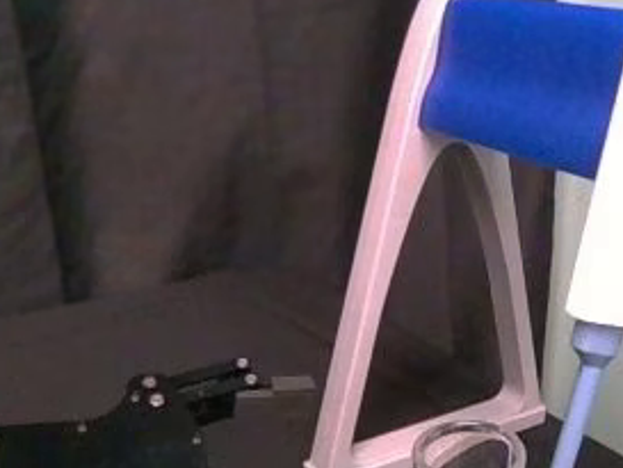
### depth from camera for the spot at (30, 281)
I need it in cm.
74 cm.

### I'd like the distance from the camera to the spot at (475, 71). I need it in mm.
425 mm.

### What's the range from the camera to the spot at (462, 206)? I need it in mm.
900 mm.

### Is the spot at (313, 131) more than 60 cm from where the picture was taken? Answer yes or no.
Yes.

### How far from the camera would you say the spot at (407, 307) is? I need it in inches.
37 in.

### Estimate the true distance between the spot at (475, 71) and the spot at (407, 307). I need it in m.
0.53 m.

